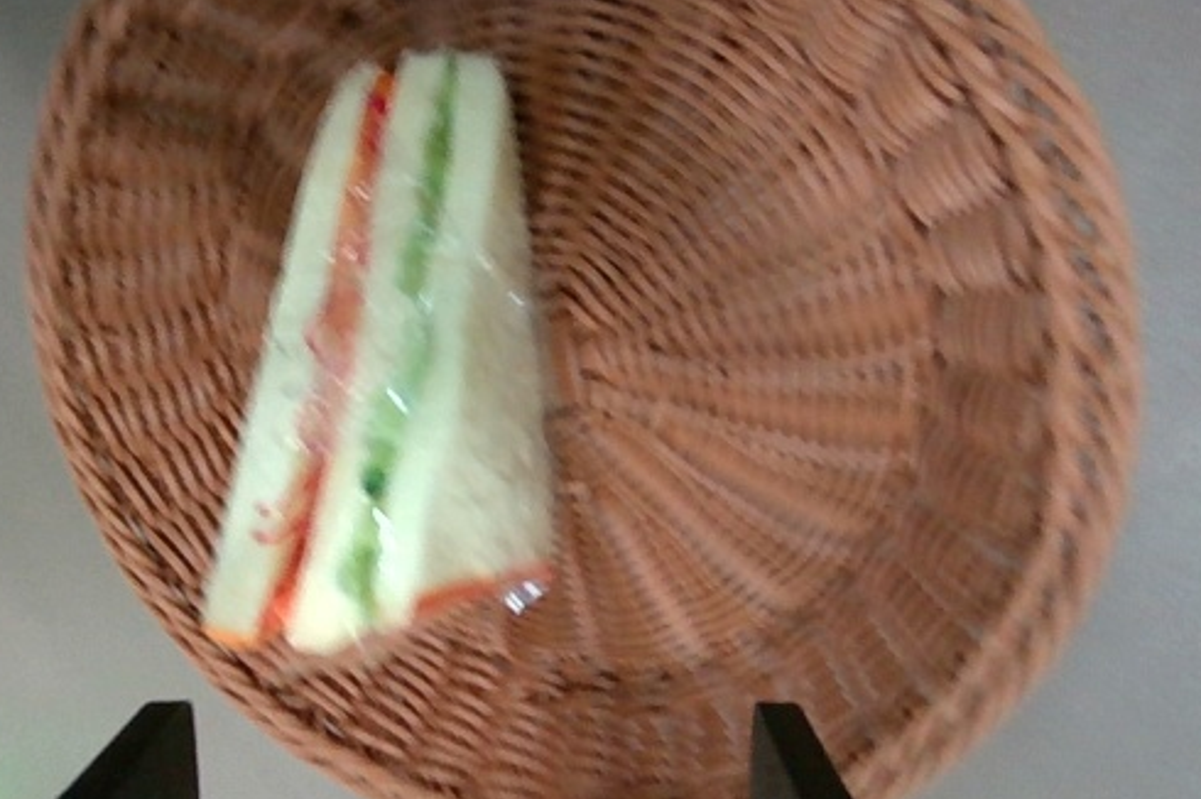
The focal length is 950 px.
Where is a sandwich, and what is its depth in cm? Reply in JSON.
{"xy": [395, 371], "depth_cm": 20.2}
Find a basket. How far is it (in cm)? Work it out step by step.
Location: (873, 285)
Edge pixels: (33, 329), (1133, 329)
Span in the image = 1133 - 33 = 1100 px
True span: about 29.3 cm
Depth = focal length * true span / span in the image = 950 * 29.3 / 1100 = 25.3 cm
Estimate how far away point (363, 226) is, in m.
0.219
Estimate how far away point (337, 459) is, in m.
0.194
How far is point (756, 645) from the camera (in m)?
0.286
